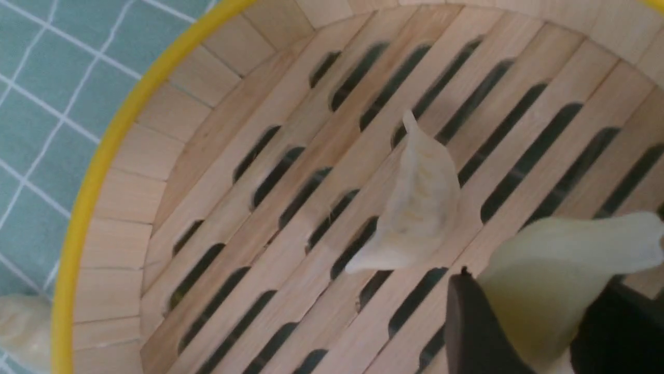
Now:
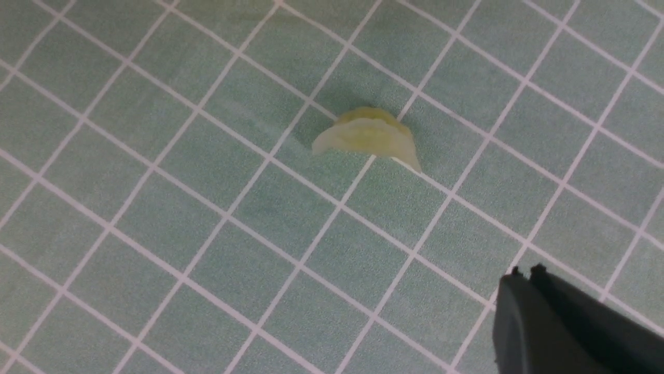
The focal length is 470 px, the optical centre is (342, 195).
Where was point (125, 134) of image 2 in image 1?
out of view
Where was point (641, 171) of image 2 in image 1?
out of view
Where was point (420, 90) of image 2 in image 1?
out of view
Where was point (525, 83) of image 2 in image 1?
out of view
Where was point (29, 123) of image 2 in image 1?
out of view
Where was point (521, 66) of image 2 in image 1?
out of view
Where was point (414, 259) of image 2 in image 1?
out of view
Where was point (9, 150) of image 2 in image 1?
out of view
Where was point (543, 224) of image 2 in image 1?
out of view
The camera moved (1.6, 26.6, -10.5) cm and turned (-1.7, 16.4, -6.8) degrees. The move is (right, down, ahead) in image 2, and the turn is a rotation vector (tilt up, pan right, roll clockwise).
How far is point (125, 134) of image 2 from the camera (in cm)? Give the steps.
Match in image 1: out of view, so can't triangulate
Depth ~ 26.2 cm
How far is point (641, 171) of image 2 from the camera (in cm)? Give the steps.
Match in image 1: out of view, so can't triangulate
Depth ~ 26.4 cm
